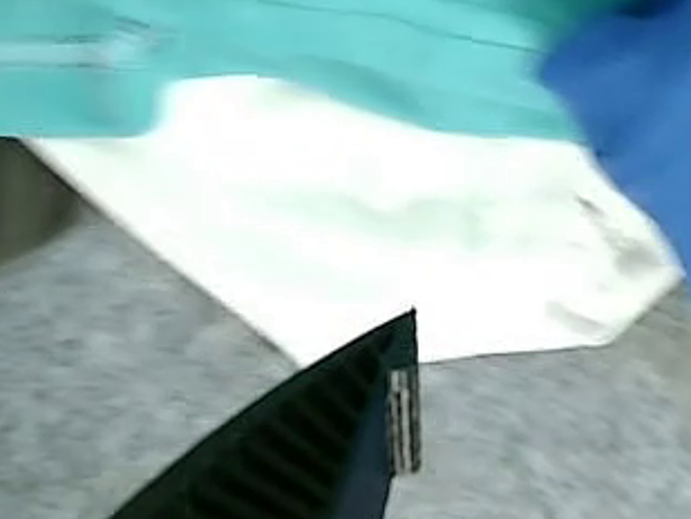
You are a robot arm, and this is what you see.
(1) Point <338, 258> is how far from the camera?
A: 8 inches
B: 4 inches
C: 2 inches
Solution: A
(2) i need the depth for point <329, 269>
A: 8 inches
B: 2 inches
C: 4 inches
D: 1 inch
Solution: A
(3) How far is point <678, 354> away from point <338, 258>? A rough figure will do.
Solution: 3 inches
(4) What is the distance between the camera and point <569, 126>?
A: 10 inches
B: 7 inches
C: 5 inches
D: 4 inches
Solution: B
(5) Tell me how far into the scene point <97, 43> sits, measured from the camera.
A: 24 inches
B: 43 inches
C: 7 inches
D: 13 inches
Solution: C
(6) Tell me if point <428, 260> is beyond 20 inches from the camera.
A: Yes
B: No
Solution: B
